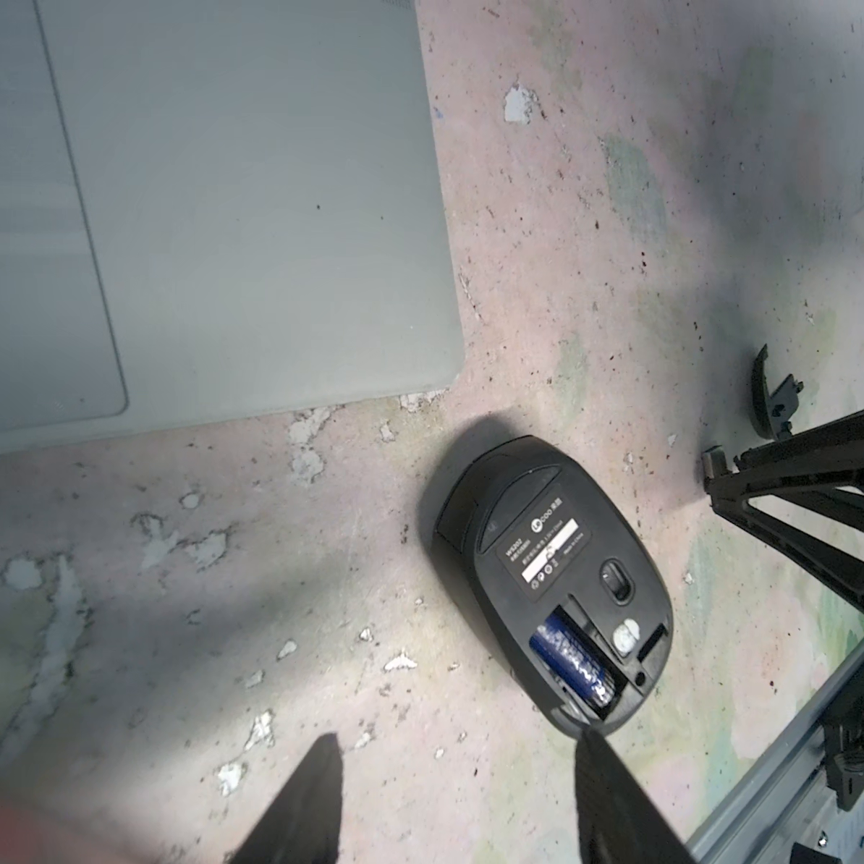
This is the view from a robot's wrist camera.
With a horizontal ruler's zero at the left edge of the photo, which has the smaller reading, the blue battery at pixel (572, 661) or the silver-grey laptop?
(A) the blue battery
(B) the silver-grey laptop
(B)
Sorting detections by x ascending, would the blue battery at pixel (572, 661) come after or before an object sitting exactly at the image centre?
(A) before
(B) after
(B)
Turn this photo upside down. Is the silver-grey laptop then to the right or left of the gripper?
(A) left
(B) right
(B)
